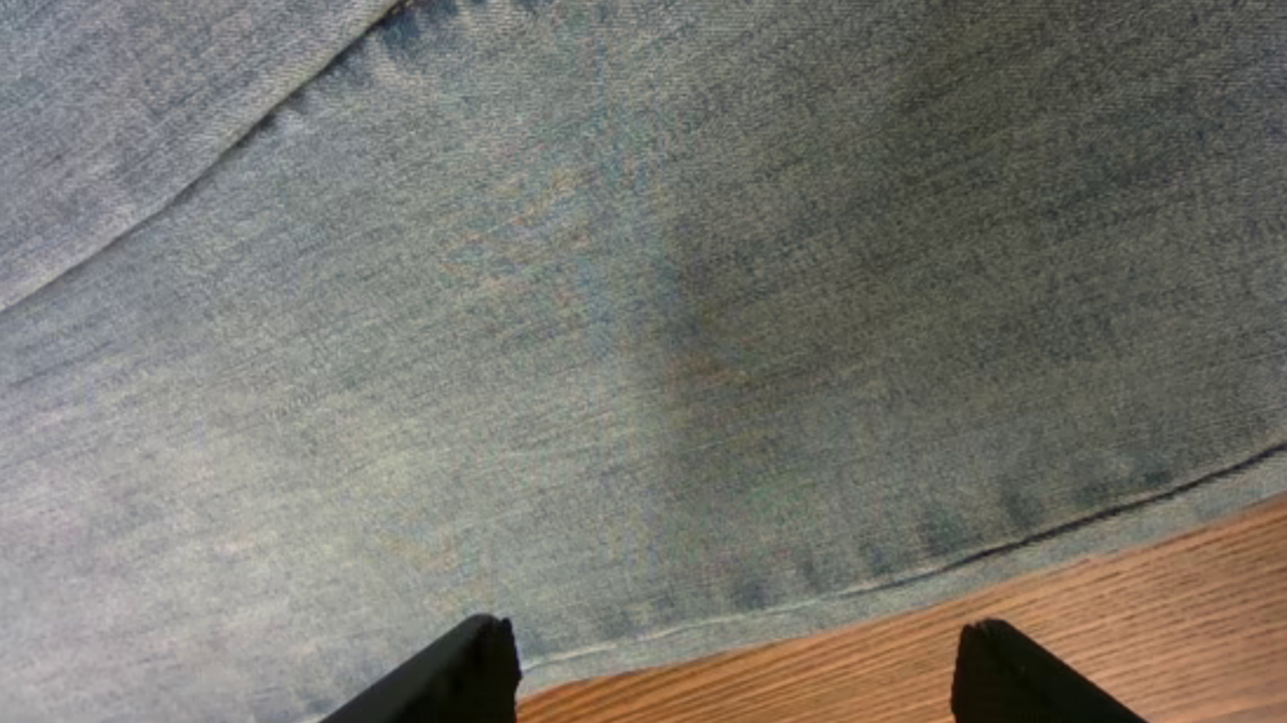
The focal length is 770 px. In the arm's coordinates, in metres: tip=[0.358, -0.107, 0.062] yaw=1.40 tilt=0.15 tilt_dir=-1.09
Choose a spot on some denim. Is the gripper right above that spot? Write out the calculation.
Denim: at (736, 301)
Where the gripper would land: (774, 387)
Error right in the image: about -0.008 m
Error up in the image: about 0.019 m
Image right, in the arm's axes = (cos(yaw), sin(yaw)) = (cos(1.40), sin(1.40)) = (0.170, 0.985)
Image up, in the arm's axes = (-sin(yaw), cos(yaw)) = (-0.985, 0.170)
Move = error right * image right + error up * image up = -0.008 * (0.170, 0.985) + 0.019 * (-0.985, 0.170) = (-0.020, -0.005) m
New position = tip + move = (0.358, -0.107) + (-0.020, -0.005) = (0.338, -0.112) m
Distance to move = sqrt((-0.020)^2 + (-0.005)^2) = 0.021 m
Lined up (within 0.02 m)? 0.021 >= 0.02, so no
